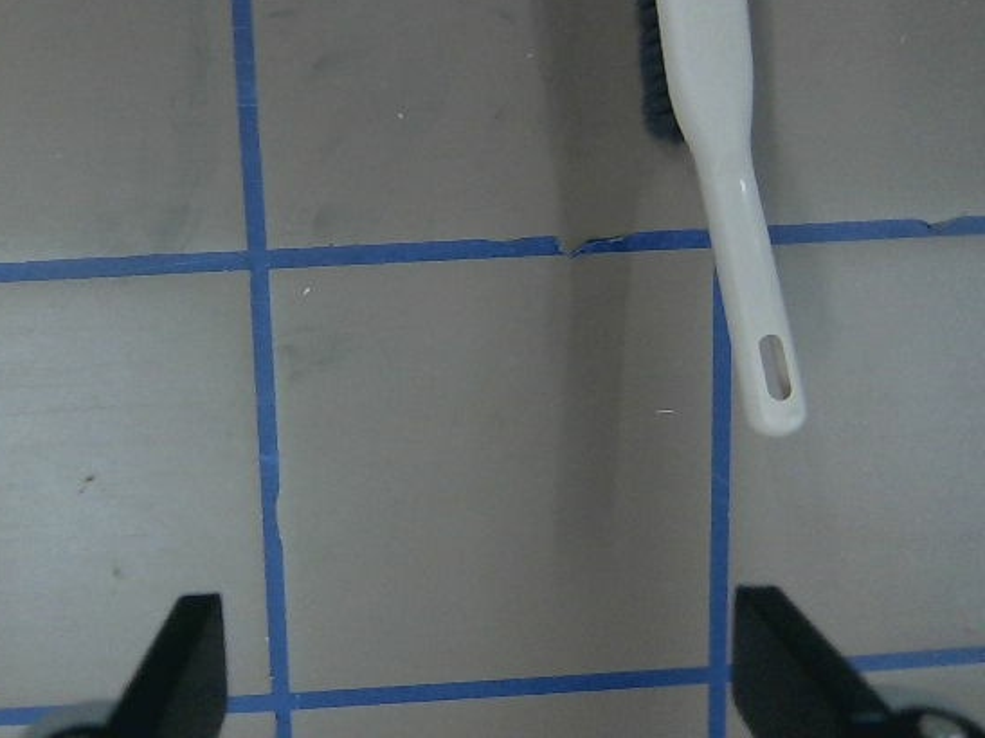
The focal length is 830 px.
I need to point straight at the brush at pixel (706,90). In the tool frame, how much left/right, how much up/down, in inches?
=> You'd move 4.6 inches to the right and 5.3 inches up.
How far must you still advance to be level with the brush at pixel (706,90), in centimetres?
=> 21.9 centimetres along the approach axis.
